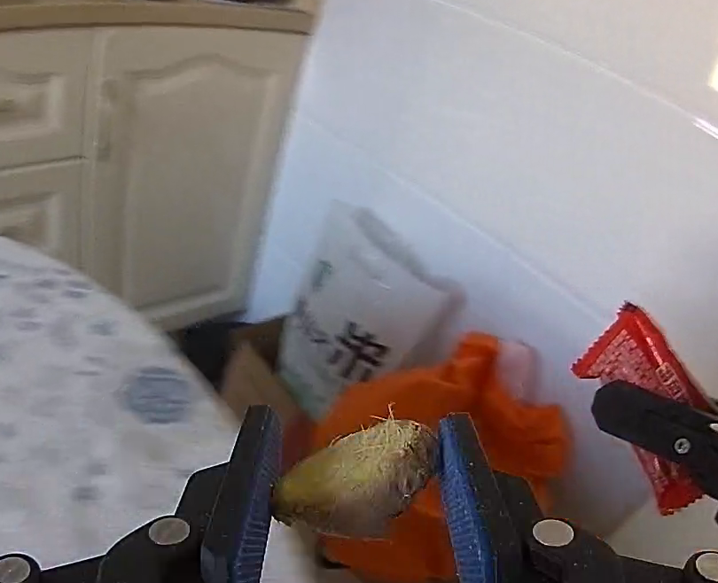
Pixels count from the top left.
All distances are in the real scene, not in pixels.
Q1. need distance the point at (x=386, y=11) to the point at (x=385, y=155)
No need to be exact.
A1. ~25 centimeters

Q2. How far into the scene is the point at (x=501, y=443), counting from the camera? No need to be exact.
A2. ~75 centimeters

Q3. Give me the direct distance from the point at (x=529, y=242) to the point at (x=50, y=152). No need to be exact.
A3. ~74 centimeters

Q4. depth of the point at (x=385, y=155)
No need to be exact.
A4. ~91 centimeters

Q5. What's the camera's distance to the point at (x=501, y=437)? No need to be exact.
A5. ~75 centimeters

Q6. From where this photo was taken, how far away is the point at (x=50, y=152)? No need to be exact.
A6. ~75 centimeters

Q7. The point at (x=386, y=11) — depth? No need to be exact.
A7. ~83 centimeters

